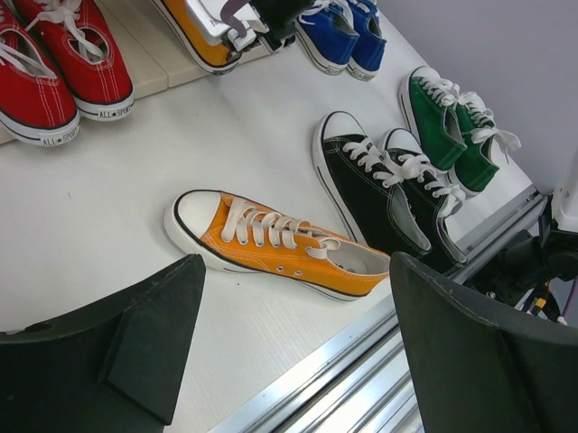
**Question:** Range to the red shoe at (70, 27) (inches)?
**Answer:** 14.3 in

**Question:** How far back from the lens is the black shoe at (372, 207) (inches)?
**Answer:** 17.4 in

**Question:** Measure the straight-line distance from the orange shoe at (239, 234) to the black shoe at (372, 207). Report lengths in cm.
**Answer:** 17.8 cm

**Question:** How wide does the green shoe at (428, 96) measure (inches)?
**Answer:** 3.2 in

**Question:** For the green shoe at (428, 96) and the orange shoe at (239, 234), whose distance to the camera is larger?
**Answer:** the green shoe

